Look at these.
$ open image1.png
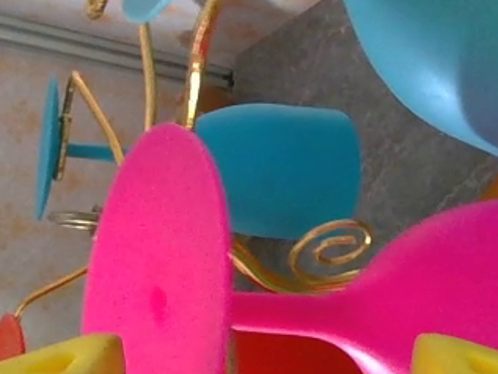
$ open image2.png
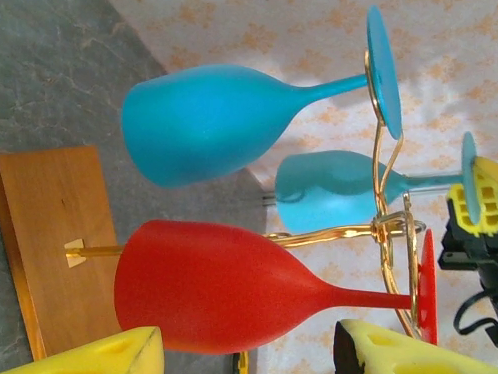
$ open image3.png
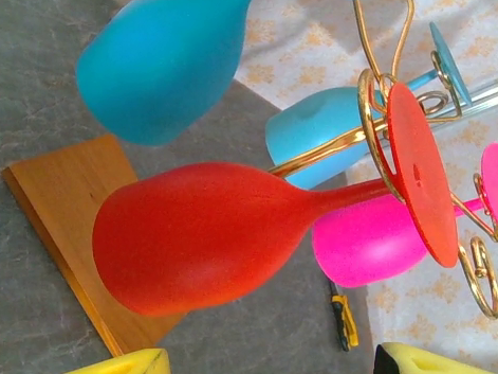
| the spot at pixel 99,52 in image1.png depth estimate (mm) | 868 |
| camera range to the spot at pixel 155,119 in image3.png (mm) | 269 |
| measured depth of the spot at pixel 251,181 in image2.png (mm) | 921 |
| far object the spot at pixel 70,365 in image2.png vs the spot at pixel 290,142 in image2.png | spot at pixel 290,142 in image2.png |
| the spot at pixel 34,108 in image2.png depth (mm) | 394 |
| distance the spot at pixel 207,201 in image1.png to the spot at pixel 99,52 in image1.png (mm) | 806 |
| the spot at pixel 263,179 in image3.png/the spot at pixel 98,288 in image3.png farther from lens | spot at pixel 98,288 in image3.png |
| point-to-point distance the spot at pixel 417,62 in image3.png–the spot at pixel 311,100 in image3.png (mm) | 435 |
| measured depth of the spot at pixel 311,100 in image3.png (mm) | 384 |
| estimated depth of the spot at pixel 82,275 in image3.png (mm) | 384 |
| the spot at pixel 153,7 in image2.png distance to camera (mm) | 530 |
